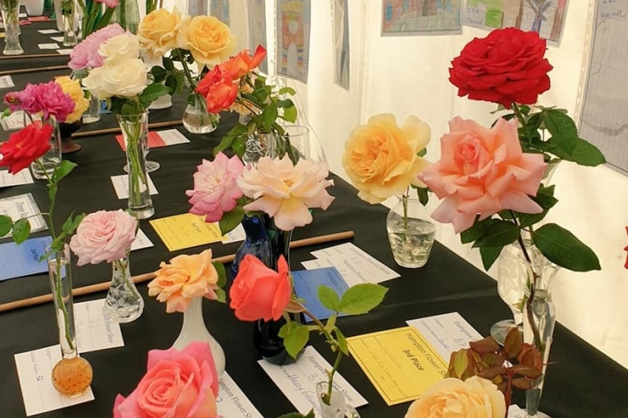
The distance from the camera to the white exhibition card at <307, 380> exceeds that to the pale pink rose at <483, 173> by 0.32 metres.
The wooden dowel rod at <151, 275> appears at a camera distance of 1.52 metres.
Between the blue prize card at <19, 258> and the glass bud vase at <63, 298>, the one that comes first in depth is the glass bud vase.
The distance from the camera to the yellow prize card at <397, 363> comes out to 1.33 metres.
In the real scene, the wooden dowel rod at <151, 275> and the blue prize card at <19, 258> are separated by 0.23 metres, point to point.
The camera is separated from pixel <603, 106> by 1.47 metres.
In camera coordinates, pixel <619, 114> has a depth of 1.44 metres.
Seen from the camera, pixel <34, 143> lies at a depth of 1.36 metres.
